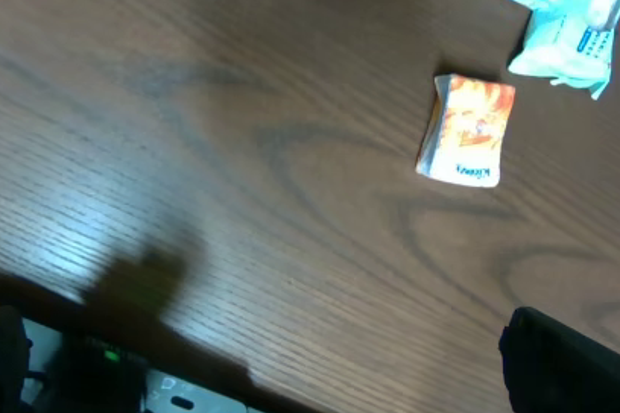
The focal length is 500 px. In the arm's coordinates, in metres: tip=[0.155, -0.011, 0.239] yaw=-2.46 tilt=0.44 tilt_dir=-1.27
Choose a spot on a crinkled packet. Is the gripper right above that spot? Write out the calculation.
Crinkled packet: pixel (474, 102)
Where the gripper would land: (196, 192)
Gap right in the image ≈ 0.187 m
Gap up in the image ≈ 0.064 m
Image right, in the arm's axes = (cos(yaw), sin(yaw)) = (cos(-2.46), sin(-2.46)) = (-0.777, -0.630)
Image up, in the arm's axes = (-sin(yaw), cos(yaw)) = (0.630, -0.777)
Move = gap right × image right + gap up × image up = 0.187 × (-0.777, -0.630) + 0.064 × (0.630, -0.777) = (-0.105, -0.168) m
Target = tip + move = (0.155, -0.011) + (-0.105, -0.168) = (0.050, -0.179) m
Distance to move = √((-0.105)² + (-0.168)²) = 0.198 m
Lined up (within 0.02 m)? 0.198 ≥ 0.02, so no
